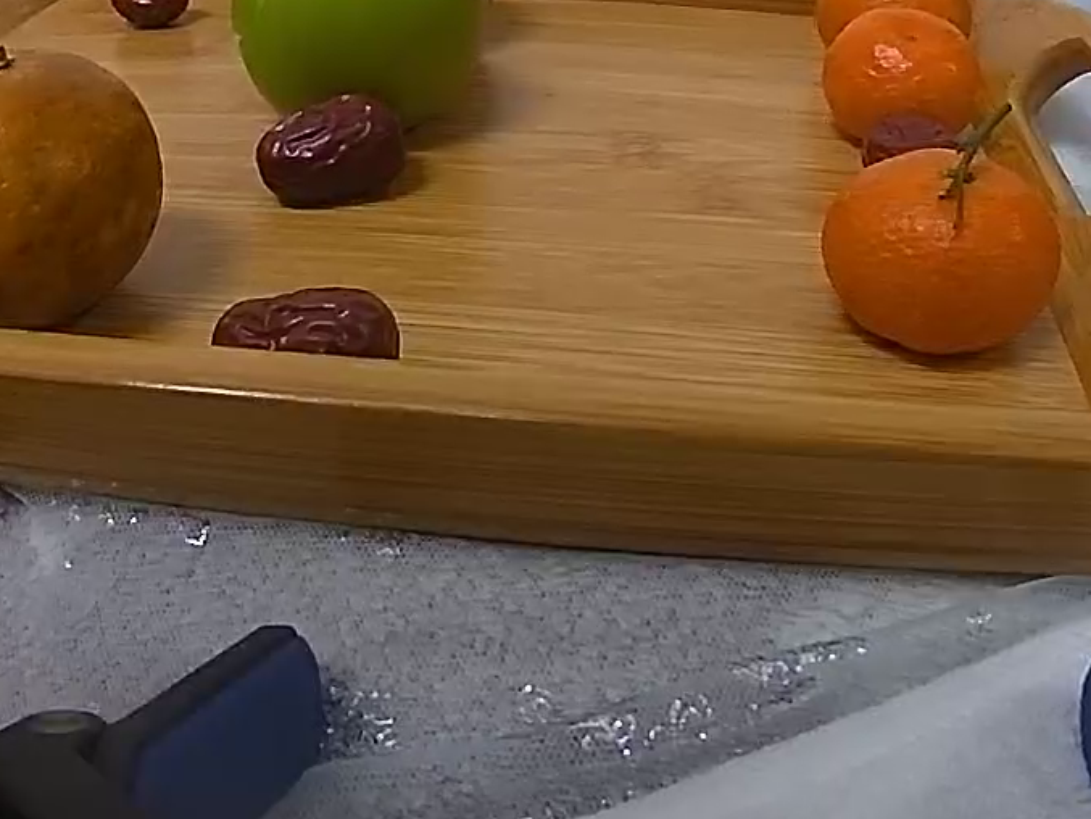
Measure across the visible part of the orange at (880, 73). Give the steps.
True span ≈ 3.7 cm
Edges: (823, 82), (977, 59)
Span in the image = √((977 - 823)² + (82 - 59)²) = 156 px
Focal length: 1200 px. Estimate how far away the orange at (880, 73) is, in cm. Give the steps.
Depth = focal length · true span / span in the image = 1200 · 3.7 / 156 = 28.5 cm
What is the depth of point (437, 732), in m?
0.144
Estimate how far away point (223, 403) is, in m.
0.154
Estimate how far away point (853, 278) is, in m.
0.199
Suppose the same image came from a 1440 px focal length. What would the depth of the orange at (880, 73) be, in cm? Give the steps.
Depth = focal length · true span / span in the image = 1440 · 3.7 / 156 = 34.2 cm
